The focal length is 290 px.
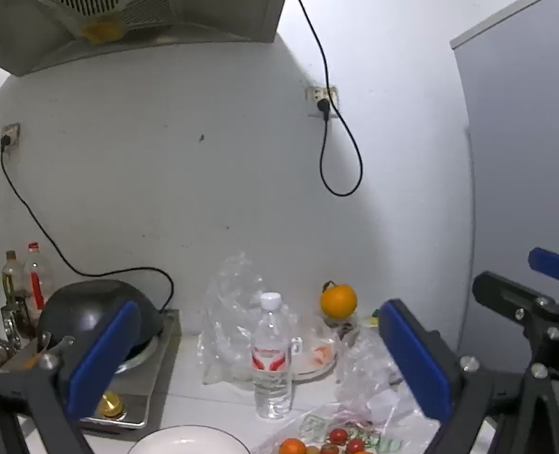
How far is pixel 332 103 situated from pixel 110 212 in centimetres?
68.4

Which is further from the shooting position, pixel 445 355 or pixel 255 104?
pixel 255 104

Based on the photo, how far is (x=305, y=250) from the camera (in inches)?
30.85

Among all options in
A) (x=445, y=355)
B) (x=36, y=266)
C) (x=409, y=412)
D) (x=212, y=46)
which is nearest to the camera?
(x=445, y=355)

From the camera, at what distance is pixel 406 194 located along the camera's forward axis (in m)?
0.822

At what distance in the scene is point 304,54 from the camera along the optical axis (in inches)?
29.02

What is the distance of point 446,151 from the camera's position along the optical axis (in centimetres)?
83.8

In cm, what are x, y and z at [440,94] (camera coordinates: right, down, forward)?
(57.4, -45.5, 82.2)

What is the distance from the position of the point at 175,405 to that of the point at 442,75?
1.243 m

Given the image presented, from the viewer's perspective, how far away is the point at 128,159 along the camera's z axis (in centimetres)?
68.6

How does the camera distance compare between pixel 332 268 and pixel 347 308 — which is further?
pixel 332 268

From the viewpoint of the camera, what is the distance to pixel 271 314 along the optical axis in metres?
0.426

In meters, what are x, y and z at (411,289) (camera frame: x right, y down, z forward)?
(0.430, 0.201, 0.852)

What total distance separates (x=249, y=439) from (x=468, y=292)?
3.068 ft

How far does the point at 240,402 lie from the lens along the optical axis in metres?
0.466

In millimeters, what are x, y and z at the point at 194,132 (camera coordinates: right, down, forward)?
(-221, -251, 710)

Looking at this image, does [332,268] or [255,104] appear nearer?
[255,104]

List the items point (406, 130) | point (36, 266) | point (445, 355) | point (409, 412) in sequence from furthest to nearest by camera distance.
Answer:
point (406, 130) → point (36, 266) → point (409, 412) → point (445, 355)

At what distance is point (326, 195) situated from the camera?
0.781 m

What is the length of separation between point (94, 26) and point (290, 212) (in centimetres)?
71.1

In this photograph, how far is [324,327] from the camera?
0.561 m

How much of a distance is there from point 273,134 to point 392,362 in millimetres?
609

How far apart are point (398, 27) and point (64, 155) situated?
3.846ft
